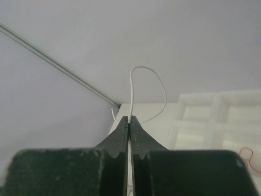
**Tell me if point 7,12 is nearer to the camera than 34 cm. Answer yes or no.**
no

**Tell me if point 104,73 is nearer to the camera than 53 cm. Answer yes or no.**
no

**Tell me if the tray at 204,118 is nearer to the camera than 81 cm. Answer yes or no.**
yes

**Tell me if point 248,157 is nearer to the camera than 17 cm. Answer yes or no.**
no

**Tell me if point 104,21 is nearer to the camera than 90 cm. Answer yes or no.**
yes

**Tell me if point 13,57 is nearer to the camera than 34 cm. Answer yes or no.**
no

